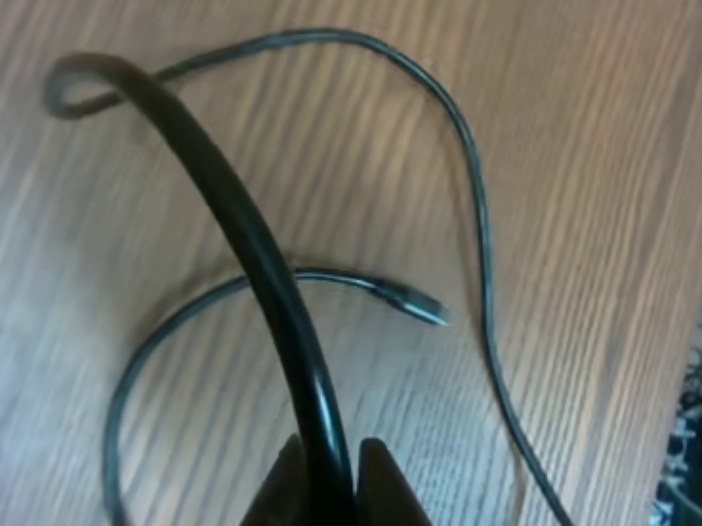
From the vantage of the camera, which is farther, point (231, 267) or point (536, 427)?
point (536, 427)

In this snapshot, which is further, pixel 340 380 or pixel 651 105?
pixel 651 105

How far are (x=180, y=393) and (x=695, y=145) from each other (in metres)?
0.283

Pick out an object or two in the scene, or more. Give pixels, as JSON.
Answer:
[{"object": "black cable", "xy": [224, 214]}]

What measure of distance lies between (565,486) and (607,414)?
0.041 metres

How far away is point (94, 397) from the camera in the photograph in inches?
9.06

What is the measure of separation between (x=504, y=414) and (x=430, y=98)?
0.147 metres

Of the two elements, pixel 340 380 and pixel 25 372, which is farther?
pixel 340 380

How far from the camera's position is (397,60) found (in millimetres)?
265

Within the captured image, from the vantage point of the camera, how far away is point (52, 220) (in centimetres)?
22.4

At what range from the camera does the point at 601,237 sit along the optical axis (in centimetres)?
30.3

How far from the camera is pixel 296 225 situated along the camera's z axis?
9.98 inches

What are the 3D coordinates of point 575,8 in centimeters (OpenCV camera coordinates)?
(10.9, -12.4, 29.6)

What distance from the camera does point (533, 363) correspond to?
0.957 ft

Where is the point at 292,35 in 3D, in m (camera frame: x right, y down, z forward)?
(-0.024, -0.093, 0.249)

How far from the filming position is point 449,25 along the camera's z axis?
27.4 cm

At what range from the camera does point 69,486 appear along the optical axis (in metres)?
0.228

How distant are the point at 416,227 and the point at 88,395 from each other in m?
0.147
